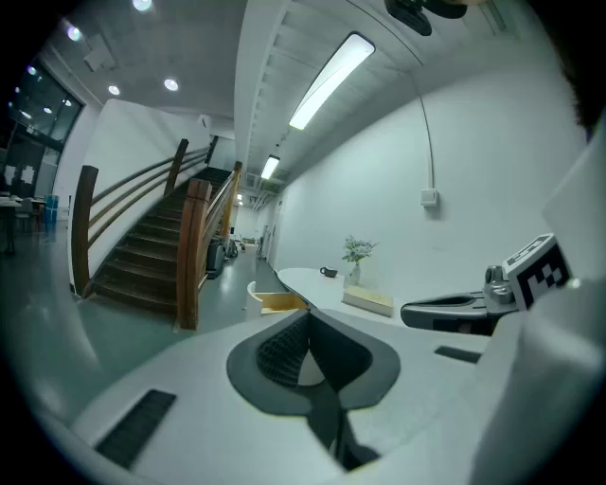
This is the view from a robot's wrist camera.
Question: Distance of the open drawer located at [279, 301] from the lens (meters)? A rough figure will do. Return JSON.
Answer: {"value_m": 0.9}

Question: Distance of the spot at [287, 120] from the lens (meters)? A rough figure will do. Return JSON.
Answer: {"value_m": 1.7}

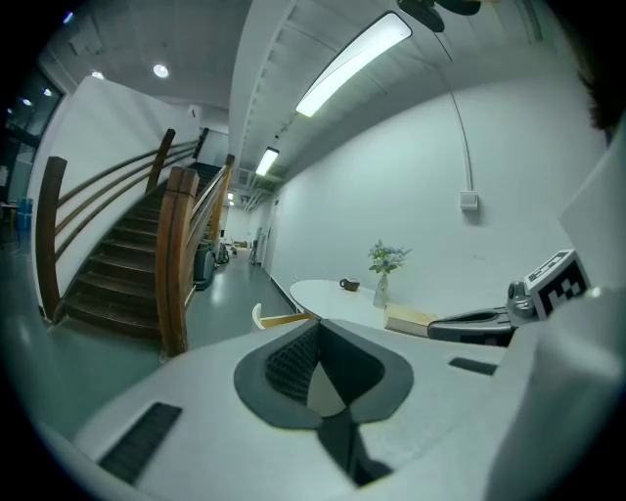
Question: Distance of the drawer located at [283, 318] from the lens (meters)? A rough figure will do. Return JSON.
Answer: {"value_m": 0.7}

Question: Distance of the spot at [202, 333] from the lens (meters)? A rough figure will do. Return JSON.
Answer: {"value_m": 1.0}

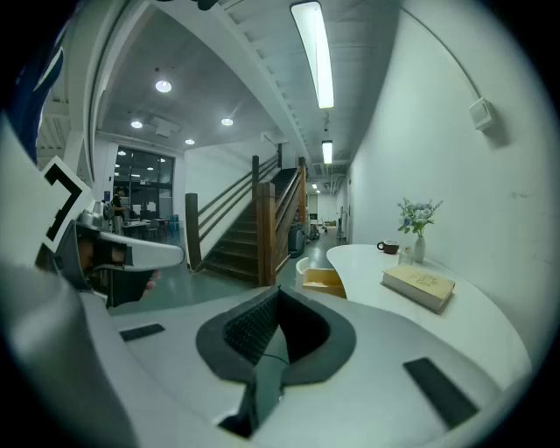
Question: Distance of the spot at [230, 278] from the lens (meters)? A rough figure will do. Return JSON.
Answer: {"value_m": 1.8}

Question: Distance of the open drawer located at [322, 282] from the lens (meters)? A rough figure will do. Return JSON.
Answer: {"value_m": 0.8}

